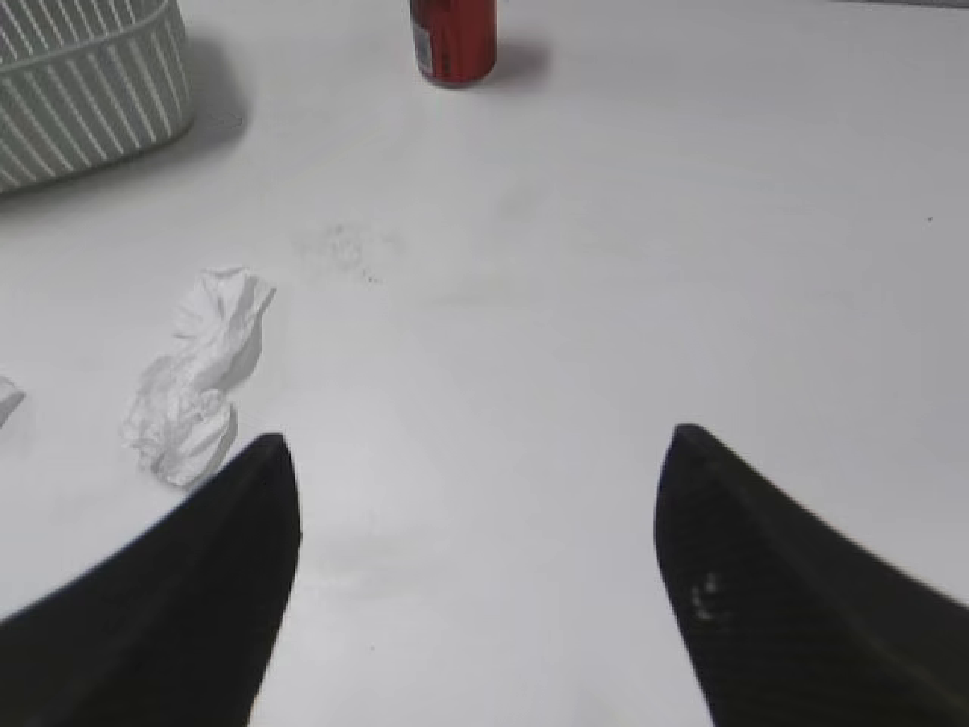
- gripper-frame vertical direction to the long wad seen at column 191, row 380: down
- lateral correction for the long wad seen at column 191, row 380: left
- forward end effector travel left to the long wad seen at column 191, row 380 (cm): 24.5
